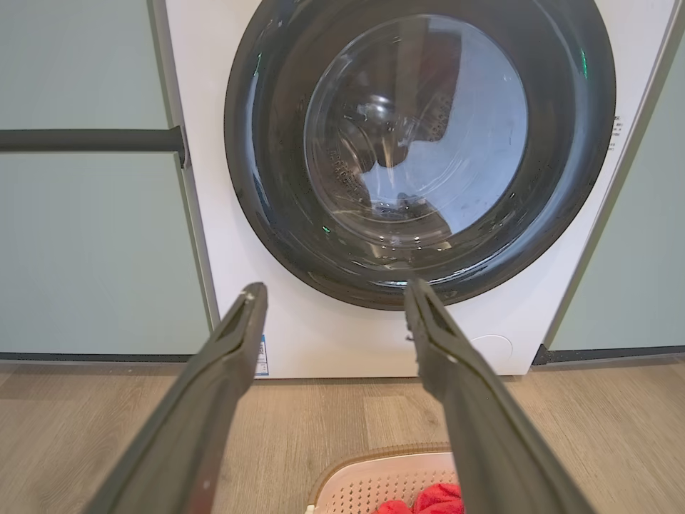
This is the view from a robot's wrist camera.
how much further is the spot at pixel x=165, y=348 than the spot at pixel x=72, y=223 from the cam
148mm
How far away from the viewer does the spot at pixel x=276, y=475 sit?
562mm
I'm trying to tell which is farther from the camera, the spot at pixel x=347, y=307 or the spot at pixel x=163, y=125.
the spot at pixel x=347, y=307
Need depth of the spot at pixel x=309, y=259 from the camera.
517mm
Please report the distance between the lens and the spot at pixel x=332, y=437.
621mm
How far do you reckon the spot at pixel x=72, y=223 is from the spot at pixel x=163, y=125?
219mm
Distance from the spot at pixel x=165, y=348 to the spot at pixel x=332, y=437?
347mm
